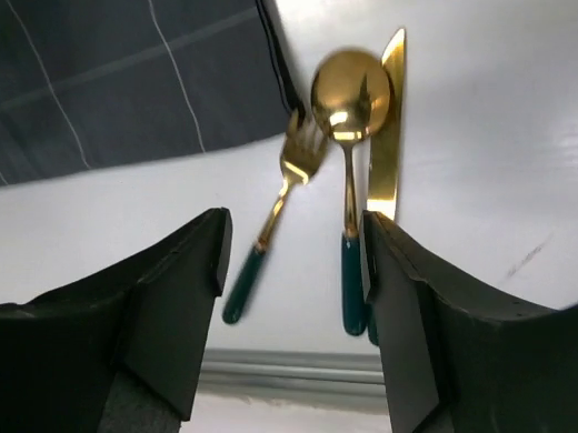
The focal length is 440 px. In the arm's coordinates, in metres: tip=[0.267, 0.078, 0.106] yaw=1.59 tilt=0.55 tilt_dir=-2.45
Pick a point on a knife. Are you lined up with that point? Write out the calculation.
Knife: pixel (388, 133)
Spot straight below the gripper: (359, 134)
Gap right in the picture ≈ 0.013 m
Gap up in the picture ≈ -0.001 m
Picture right, in the arm's axes = (cos(yaw), sin(yaw)) = (cos(1.59), sin(1.59)) = (-0.019, 1.000)
Picture up, in the arm's axes = (-sin(yaw), cos(yaw)) = (-1.000, -0.019)
Move = gap right · picture right + gap up · picture up = 0.013 · (-0.019, 1.000) + (-0.001) · (-1.000, -0.019) = (0.001, 0.013) m
New position = tip + move = (0.267, 0.078) + (0.001, 0.013) = (0.268, 0.091) m
Length of the move = √(0.001² + 0.013²) = 0.013 m
Lined up (within 0.02 m)? 0.013 < 0.02, so yes
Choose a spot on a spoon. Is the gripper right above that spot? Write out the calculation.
Spoon: pixel (349, 111)
Spot straight below the gripper: (359, 134)
Gap right in the picture ≈ -0.006 m
Gap up in the picture ≈ 0.011 m
Picture right, in the arm's axes = (cos(yaw), sin(yaw)) = (cos(1.59), sin(1.59)) = (-0.019, 1.000)
Picture up, in the arm's axes = (-sin(yaw), cos(yaw)) = (-1.000, -0.019)
Move = gap right · picture right + gap up · picture up = -0.006 · (-0.019, 1.000) + 0.011 · (-1.000, -0.019) = (-0.011, -0.006) m
New position = tip + move = (0.267, 0.078) + (-0.011, -0.006) = (0.256, 0.072) m
Length of the move = √((-0.011)² + (-0.006)²) = 0.013 m
Lined up (within 0.02 m)? 0.013 < 0.02, so yes
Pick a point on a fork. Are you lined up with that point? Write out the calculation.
Fork: pixel (279, 200)
Spot straight below the gripper: (359, 134)
Gap right in the picture ≈ -0.050 m
Gap up in the picture ≈ -0.054 m
Picture right, in the arm's axes = (cos(yaw), sin(yaw)) = (cos(1.59), sin(1.59)) = (-0.019, 1.000)
Picture up, in the arm's axes = (-sin(yaw), cos(yaw)) = (-1.000, -0.019)
Move = gap right · picture right + gap up · picture up = -0.050 · (-0.019, 1.000) + (-0.054) · (-1.000, -0.019) = (0.055, -0.049) m
New position = tip + move = (0.267, 0.078) + (0.055, -0.049) = (0.322, 0.029) m
Length of the move = √(0.055² + (-0.049)²) = 0.074 m
Lined up (within 0.02 m)? 0.074 ≥ 0.02, so no
